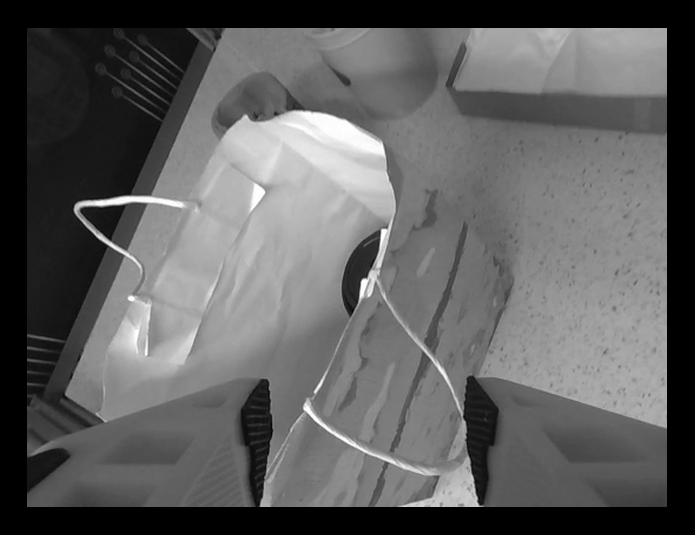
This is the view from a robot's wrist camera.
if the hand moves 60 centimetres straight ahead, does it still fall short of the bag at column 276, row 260 no
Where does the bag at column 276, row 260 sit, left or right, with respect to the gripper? left
